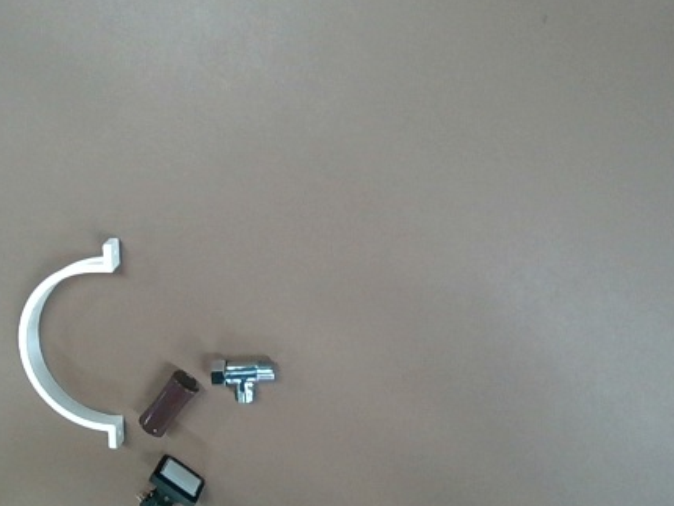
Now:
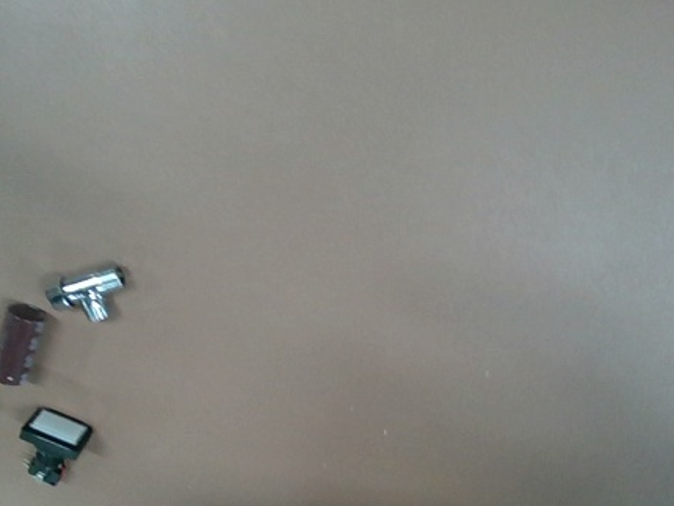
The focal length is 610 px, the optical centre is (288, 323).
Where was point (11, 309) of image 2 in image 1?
[175, 375]
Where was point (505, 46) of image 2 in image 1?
[627, 278]
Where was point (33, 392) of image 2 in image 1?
[165, 442]
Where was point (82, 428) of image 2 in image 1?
[198, 481]
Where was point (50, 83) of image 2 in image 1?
[263, 209]
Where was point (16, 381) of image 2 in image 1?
[159, 434]
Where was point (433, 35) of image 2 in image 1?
[576, 255]
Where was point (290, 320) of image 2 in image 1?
[397, 437]
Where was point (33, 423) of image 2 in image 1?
[163, 470]
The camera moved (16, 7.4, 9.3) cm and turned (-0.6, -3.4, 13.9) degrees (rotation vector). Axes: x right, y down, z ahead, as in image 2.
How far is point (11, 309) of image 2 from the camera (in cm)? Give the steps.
Same point in image 1: (175, 375)
Lens distortion: small
Without the rotation = (175, 375) rotated by (0.6, 3.4, -13.9) degrees = (227, 389)
Disparity in x = 227 - 11 = 216 px
Pixels from centre = 227 - 288 = -61 px
Depth = (focal length * move right - pixels from centre * move ahead) / disparity = (610 * 16 - (-61) * 9.3) / 216 = (9760 - (-567.3)) / 216 = 10327.3 / 216 = 47.8 cm
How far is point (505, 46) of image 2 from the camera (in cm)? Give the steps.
Same point in image 1: (627, 278)
Lens distortion: small
Without the rotation = (627, 278) rotated by (0.6, 3.4, -13.9) degrees = (654, 182)
Disparity in x = 654 - 505 = 149 px
Pixels from centre = 654 - 288 = 366 px
Depth = (focal length * move right - pixels from centre * move ahead) / disparity = (610 * 16 - 366 * 9.3) / 149 = (9760 - 3403.8) / 149 = 6356.2 / 149 = 42.7 cm
